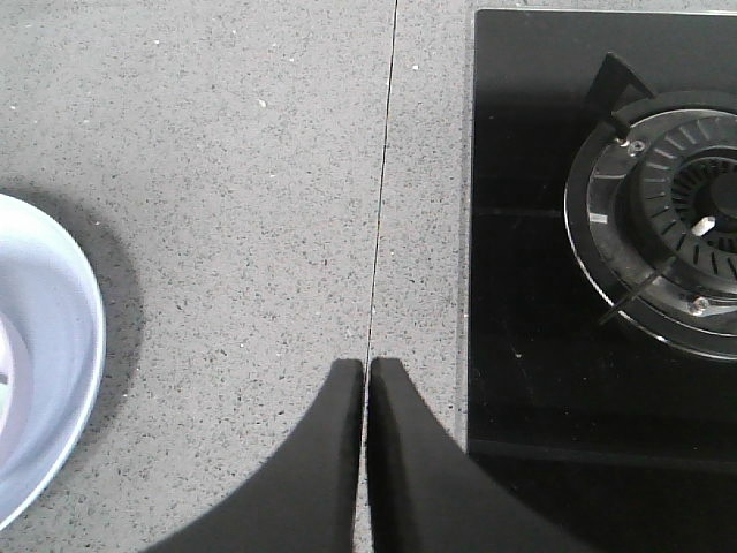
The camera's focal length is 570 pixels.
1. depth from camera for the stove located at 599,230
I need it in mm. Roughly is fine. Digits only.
349
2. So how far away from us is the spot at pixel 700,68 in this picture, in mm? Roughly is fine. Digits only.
404
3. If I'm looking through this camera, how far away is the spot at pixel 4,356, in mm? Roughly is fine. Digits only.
310
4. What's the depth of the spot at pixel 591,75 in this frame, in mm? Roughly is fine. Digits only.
411
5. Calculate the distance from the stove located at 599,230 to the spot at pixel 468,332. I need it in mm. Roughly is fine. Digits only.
101
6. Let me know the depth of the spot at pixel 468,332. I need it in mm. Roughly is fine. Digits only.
344
